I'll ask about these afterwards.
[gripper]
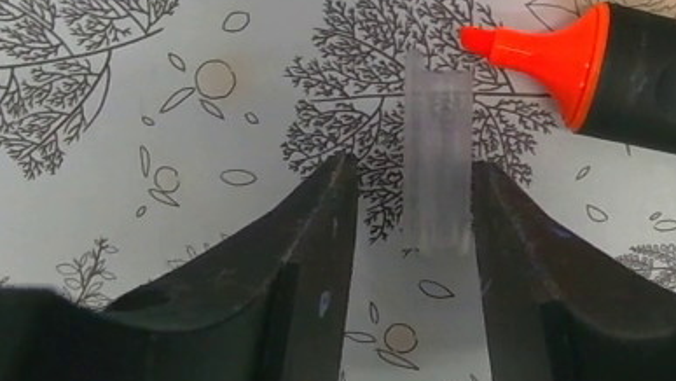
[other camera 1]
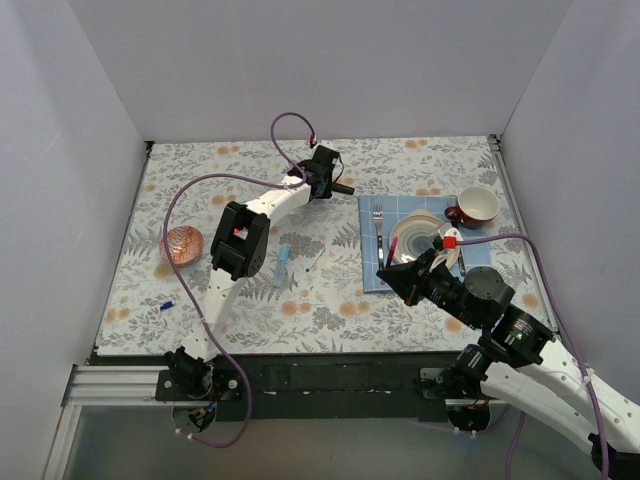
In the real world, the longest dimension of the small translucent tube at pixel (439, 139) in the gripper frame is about 4 cm.
